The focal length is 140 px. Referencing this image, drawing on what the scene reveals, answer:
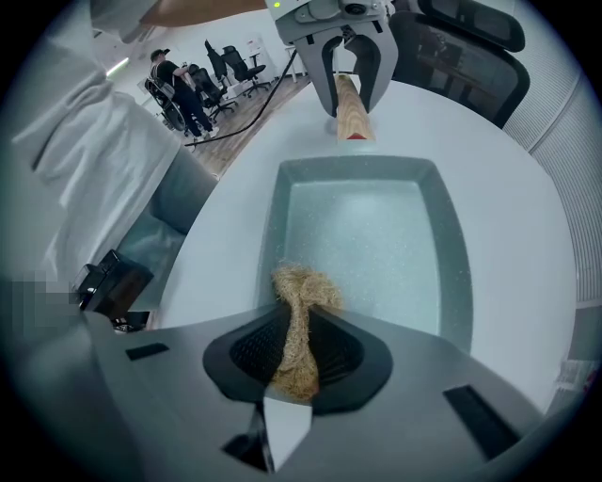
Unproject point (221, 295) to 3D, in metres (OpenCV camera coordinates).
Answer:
(-0.086, 0.060, 0.132)

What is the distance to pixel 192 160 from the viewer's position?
0.841 feet

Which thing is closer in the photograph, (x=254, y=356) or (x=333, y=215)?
(x=254, y=356)

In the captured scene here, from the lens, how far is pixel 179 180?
234mm

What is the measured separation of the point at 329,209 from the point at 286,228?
0.151ft

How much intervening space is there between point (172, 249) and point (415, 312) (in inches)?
14.10

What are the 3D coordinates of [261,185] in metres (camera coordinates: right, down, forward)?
(-0.053, -0.066, 0.170)

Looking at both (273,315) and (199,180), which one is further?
(199,180)

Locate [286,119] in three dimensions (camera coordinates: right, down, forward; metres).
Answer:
(-0.030, -0.216, 0.213)

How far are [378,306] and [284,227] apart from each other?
10.8cm

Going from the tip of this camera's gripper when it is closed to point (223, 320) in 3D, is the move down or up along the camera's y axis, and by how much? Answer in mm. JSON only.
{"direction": "down", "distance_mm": 35}

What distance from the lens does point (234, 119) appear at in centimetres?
174.1

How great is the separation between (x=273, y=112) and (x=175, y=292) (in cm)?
226.6

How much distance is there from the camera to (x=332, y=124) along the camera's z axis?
0.18m

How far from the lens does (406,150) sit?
0.471 ft

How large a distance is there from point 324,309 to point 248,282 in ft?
0.25

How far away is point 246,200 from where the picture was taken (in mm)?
167

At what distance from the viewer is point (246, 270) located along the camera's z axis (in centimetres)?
13.6

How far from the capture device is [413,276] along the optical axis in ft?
0.33

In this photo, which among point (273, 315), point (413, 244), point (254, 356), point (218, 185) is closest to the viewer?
point (254, 356)

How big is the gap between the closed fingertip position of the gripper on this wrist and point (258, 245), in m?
0.07

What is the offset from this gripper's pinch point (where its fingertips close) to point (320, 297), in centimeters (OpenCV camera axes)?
(2.1, -0.5, 0.2)

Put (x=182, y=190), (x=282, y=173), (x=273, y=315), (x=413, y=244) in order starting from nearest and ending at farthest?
(x=273, y=315) → (x=413, y=244) → (x=282, y=173) → (x=182, y=190)

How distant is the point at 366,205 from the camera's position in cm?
13.0

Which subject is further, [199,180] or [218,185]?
[199,180]

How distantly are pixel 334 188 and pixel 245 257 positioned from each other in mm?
117

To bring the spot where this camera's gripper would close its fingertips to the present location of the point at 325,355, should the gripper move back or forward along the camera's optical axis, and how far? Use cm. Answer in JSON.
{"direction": "back", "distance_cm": 3.1}
